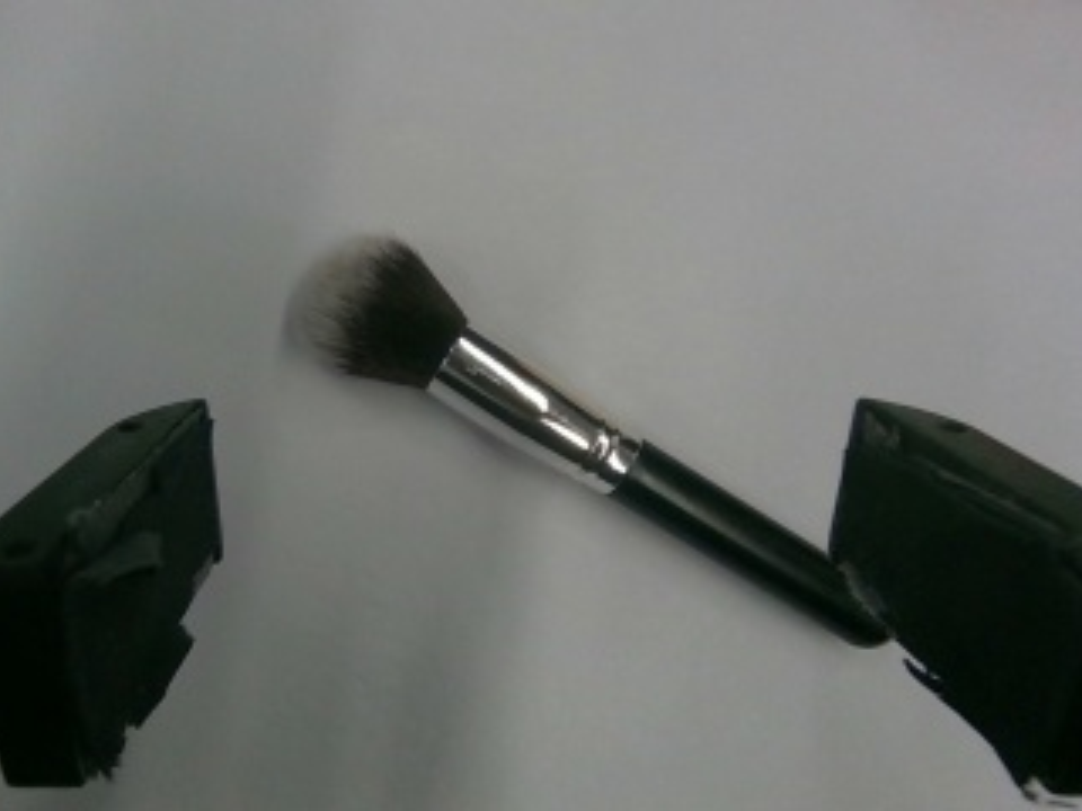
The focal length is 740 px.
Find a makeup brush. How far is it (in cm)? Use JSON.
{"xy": [383, 322], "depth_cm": 16.6}
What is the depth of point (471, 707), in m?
0.176
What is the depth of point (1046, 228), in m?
0.213
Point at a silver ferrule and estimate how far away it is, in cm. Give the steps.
Location: (485, 383)
Endpoints: (448, 360), (626, 471)
Size in the image = sqrt((626 - 448)^2 + (471 - 360)^2) = 210 px
Actual size ≈ 4.9 cm
Distance from the camera = focal length * actual size / size in the image = 740 * 4.9 / 210 = 17.3 cm
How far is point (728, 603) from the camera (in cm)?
18.6
